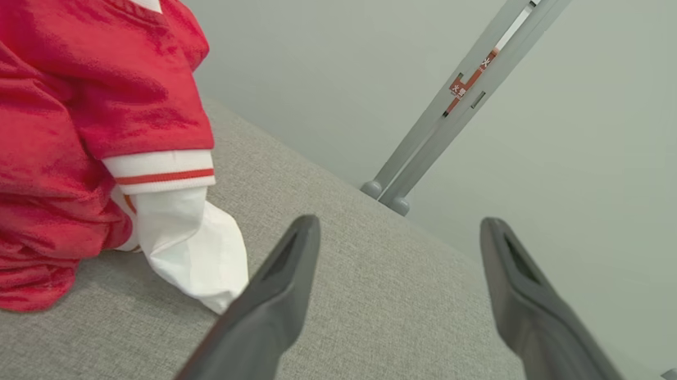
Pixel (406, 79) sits 70.1cm from the camera.
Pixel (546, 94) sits 67.6cm from the camera.
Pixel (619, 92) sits 65.6cm from the camera.
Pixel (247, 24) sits 69.1cm from the camera.
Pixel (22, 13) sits 17.6cm from the camera.
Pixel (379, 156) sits 77.7cm from the camera.
